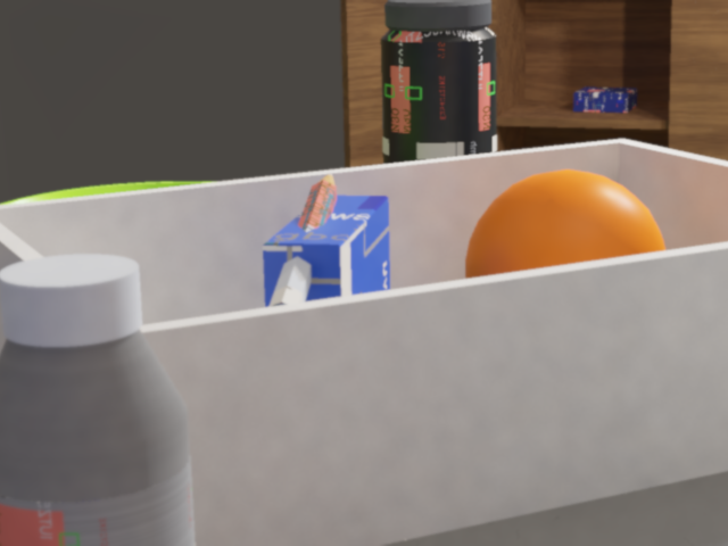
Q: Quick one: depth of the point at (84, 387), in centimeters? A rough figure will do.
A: It's about 32 centimeters away.
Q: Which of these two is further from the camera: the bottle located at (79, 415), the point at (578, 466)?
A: Probably the point at (578, 466).
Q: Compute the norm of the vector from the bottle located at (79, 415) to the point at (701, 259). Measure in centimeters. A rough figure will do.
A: The distance is about 23 centimeters.
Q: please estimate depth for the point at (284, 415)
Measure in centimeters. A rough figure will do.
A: About 43 centimeters.
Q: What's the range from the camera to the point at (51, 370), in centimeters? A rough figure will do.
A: Depth: 32 centimeters.
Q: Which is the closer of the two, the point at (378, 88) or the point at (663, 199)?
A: It's the point at (663, 199).
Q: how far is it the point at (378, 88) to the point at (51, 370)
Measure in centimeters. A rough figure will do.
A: I get 182 centimeters.
